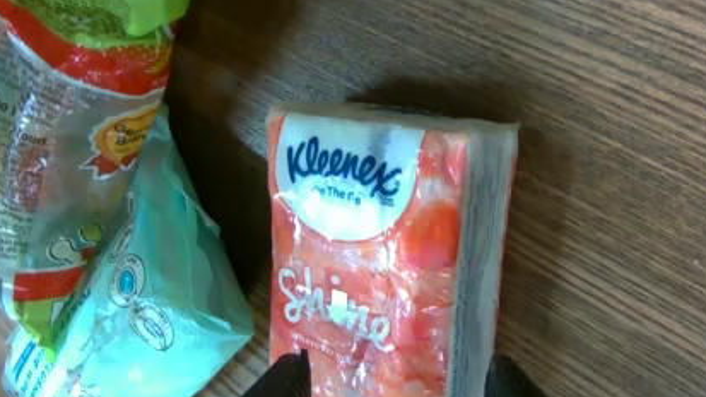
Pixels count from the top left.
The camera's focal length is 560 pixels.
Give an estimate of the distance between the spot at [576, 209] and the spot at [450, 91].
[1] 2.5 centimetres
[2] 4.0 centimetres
[2] 4.0 centimetres
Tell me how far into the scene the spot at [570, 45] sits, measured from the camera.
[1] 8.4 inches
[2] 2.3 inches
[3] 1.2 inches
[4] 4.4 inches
[4] 4.4 inches
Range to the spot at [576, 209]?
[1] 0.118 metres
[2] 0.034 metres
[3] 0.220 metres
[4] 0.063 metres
[1] 0.118 metres
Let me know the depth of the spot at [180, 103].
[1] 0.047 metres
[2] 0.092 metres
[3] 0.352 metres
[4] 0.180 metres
[4] 0.180 metres
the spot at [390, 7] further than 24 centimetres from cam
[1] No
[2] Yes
[1] No
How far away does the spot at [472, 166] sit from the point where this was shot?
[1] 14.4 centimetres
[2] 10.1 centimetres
[2] 10.1 centimetres
